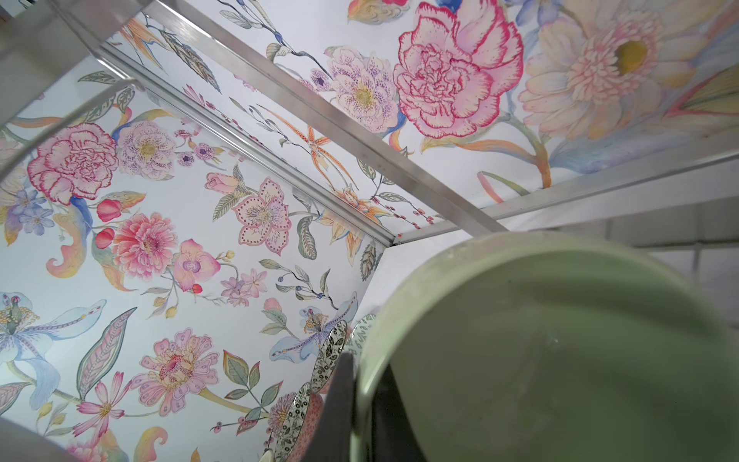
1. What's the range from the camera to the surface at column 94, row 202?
21.3 inches from the camera.
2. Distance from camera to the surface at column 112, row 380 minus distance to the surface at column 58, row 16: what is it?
My estimate is 15.4 inches.
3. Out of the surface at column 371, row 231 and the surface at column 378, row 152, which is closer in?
Pretty sure it's the surface at column 378, row 152.
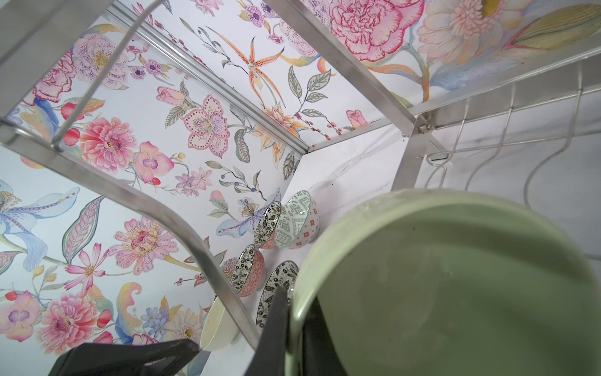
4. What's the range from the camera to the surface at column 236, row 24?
17.5 inches from the camera.
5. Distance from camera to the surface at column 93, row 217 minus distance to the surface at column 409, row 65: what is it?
My estimate is 7.0 inches.
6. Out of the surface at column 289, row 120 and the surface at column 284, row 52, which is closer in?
Pretty sure it's the surface at column 284, row 52.
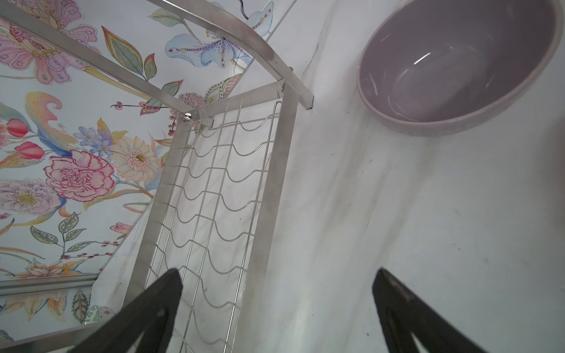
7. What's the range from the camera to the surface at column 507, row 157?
6.1 inches from the camera.
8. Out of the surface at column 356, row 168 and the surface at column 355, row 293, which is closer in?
Pretty sure it's the surface at column 355, row 293.
